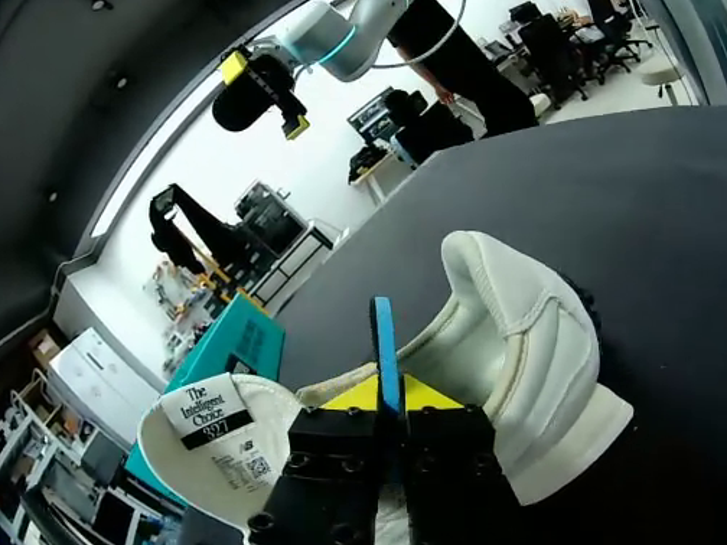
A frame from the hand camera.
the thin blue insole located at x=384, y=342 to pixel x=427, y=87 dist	3.51m
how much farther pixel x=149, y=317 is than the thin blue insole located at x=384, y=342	2.89m
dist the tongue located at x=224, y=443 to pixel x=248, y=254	2.58m
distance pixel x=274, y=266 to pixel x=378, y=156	1.37m
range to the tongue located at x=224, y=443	0.12m
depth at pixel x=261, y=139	2.77m
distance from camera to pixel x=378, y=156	2.69m
